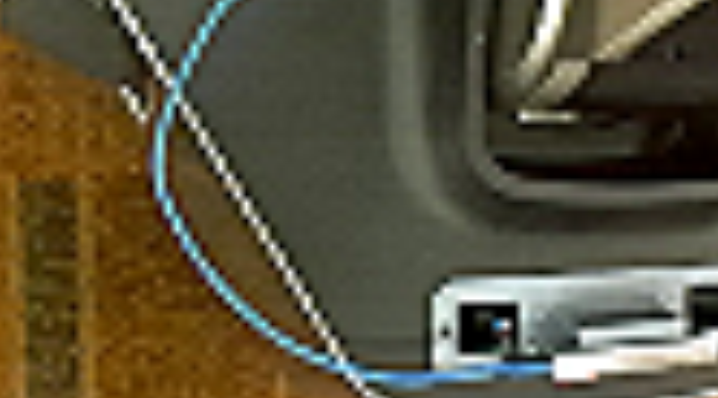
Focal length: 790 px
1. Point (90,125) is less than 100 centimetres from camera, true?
Yep.
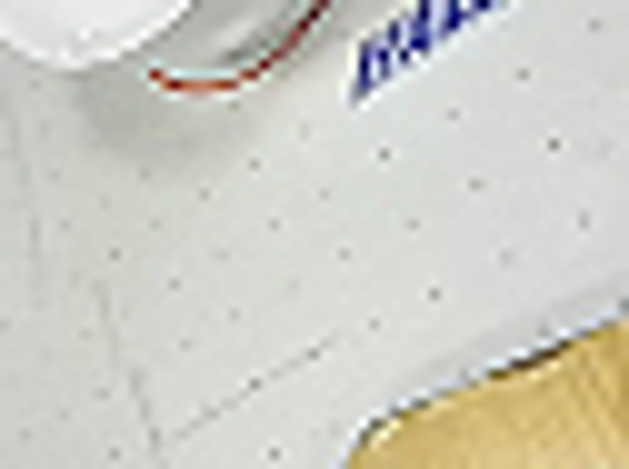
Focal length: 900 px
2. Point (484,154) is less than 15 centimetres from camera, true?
Nope.
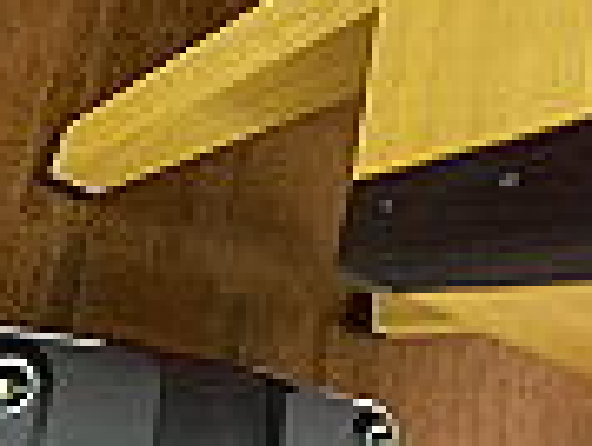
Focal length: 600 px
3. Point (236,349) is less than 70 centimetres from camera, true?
Nope.
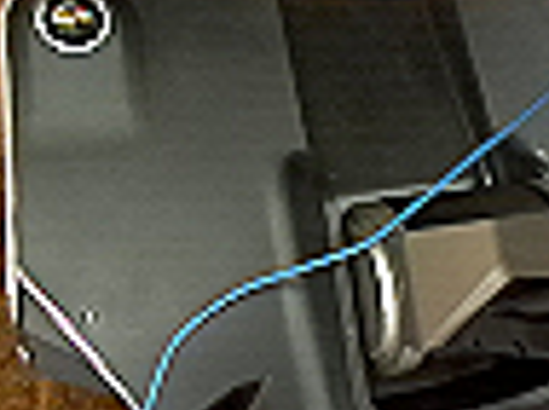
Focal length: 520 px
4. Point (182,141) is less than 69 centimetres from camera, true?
Yep.
